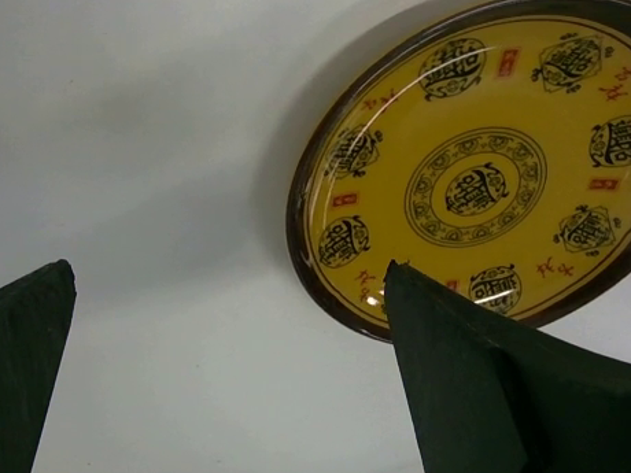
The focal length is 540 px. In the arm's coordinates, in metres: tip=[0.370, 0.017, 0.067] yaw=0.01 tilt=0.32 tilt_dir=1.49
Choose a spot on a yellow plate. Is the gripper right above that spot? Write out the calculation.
Yellow plate: at (501, 156)
Going straight down, the gripper lands at: (228, 176)
Offset right in the picture ≈ 0.101 m
Offset up in the picture ≈ 0.006 m
Picture right, in the arm's axes = (cos(yaw), sin(yaw)) = (cos(0.01), sin(0.01)) = (1.000, 0.010)
Picture up, in the arm's axes = (-sin(yaw), cos(yaw)) = (-0.010, 1.000)
Move = offset right × picture right + offset up × picture up = 0.101 × (1.000, 0.010) + 0.006 × (-0.010, 1.000) = (0.101, 0.007) m
Goal = tip + move = (0.370, 0.017) + (0.101, 0.007) = (0.471, 0.024) m
Distance to move = √(0.101² + 0.007²) = 0.101 m
Lined up (within 0.02 m)? 0.101 ≥ 0.02, so no
